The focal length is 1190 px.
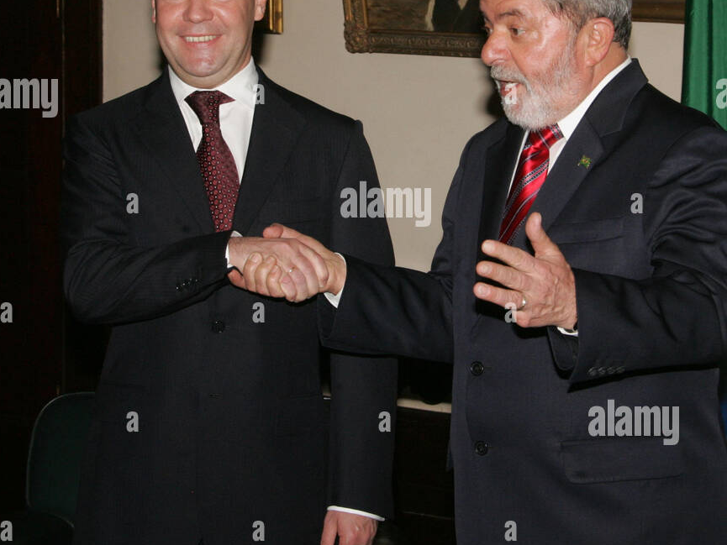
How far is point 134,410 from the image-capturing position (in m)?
2.50

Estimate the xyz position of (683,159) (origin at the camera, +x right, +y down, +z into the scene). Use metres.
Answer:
(0.59, -0.21, 2.17)

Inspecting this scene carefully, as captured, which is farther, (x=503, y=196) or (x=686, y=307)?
(x=503, y=196)

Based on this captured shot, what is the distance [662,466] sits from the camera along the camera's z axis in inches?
85.9

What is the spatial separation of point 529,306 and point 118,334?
103cm

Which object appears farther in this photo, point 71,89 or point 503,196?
point 71,89

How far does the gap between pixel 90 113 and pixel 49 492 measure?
4.22 ft

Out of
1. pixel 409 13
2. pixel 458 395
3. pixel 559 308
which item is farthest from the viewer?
pixel 409 13

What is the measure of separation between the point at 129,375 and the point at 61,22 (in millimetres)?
2727

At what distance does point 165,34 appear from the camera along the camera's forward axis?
2530 millimetres

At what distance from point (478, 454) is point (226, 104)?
95 centimetres

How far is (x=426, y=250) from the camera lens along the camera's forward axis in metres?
4.54

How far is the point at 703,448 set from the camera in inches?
87.7

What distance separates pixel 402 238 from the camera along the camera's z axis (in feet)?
15.1

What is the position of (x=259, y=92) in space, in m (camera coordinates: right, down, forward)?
(-0.23, -0.40, 2.64)

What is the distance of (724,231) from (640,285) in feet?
0.72

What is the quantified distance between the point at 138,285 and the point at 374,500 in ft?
2.23

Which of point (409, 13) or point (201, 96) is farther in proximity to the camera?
point (409, 13)

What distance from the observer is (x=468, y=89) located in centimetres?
438

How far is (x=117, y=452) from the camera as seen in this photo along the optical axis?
2510mm

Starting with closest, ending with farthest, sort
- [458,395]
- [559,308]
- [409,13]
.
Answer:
[559,308] < [458,395] < [409,13]

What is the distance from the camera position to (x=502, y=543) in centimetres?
231

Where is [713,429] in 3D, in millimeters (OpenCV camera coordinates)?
(665, 298, 2258)
